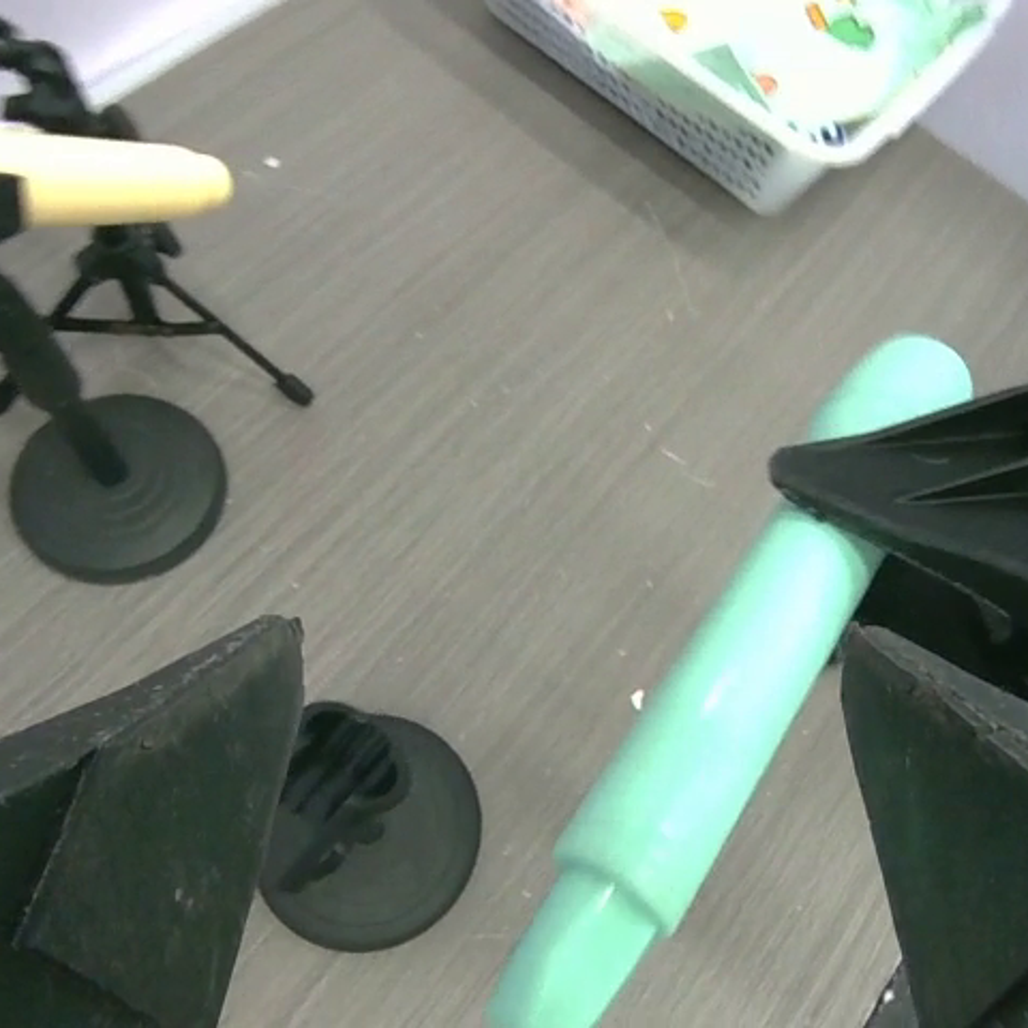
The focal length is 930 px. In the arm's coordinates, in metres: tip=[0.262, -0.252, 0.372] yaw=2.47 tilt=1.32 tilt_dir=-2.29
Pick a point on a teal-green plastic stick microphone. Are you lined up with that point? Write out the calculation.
Teal-green plastic stick microphone: pixel (656, 814)
Where the gripper would land, going straight down: (471, 848)
Offset right in the image ≈ 0.028 m
Offset up in the image ≈ -0.021 m, ignoring height (the point only appears above the landing spot because of the viewpoint)
Image right, in the arm's axes = (cos(yaw), sin(yaw)) = (cos(2.47), sin(2.47)) = (-0.783, 0.622)
Image up, in the arm's axes = (-sin(yaw), cos(yaw)) = (-0.622, -0.783)
Move = offset right * image right + offset up * image up = 0.028 * (-0.783, 0.622) + (-0.021) * (-0.622, -0.783) = (-0.009, 0.034) m
Goal = tip + move = (0.262, -0.252) + (-0.009, 0.034) = (0.253, -0.218) m
Length of the move = sqrt((-0.009)^2 + 0.034^2) = 0.035 m
Lined up (within 0.02 m)? 0.035 >= 0.02, so no
